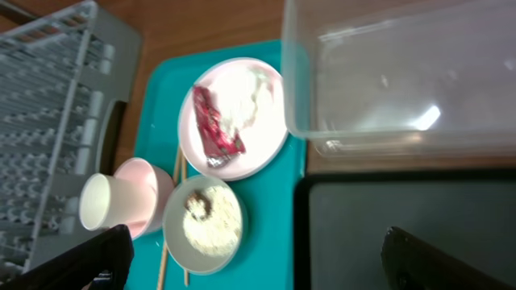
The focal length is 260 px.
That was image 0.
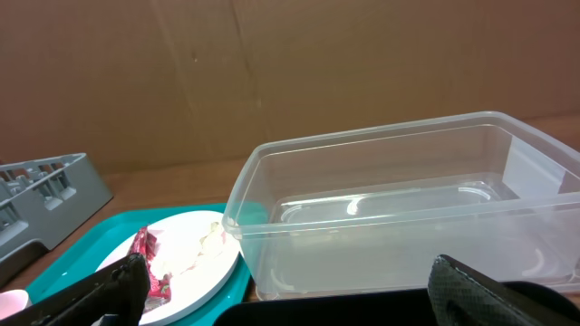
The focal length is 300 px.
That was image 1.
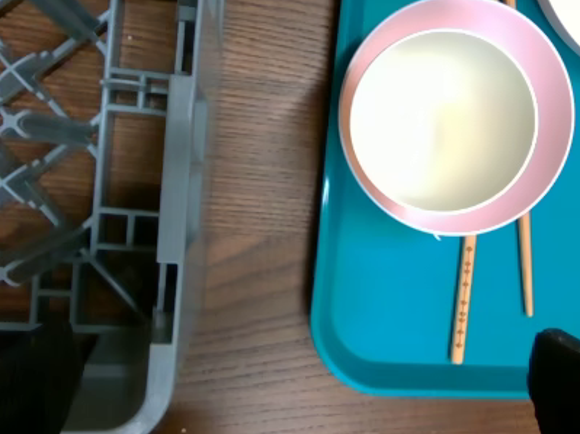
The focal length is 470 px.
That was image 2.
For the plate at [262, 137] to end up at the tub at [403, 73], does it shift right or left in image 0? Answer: Right.
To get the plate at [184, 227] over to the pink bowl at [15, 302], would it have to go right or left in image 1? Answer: Left.
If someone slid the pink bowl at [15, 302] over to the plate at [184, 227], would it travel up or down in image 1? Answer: Up.
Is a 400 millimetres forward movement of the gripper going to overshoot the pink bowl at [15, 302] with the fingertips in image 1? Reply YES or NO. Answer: YES.
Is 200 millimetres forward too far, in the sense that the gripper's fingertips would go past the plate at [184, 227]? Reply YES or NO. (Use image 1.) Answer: NO.
